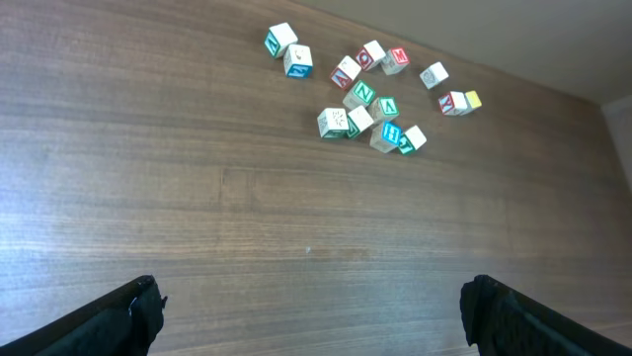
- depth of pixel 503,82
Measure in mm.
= 674
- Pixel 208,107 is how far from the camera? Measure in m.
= 0.382
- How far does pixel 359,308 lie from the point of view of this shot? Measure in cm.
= 38.7
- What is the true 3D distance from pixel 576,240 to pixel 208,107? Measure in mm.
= 707
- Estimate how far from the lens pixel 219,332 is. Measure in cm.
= 31.7
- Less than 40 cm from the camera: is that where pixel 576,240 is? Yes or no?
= No.
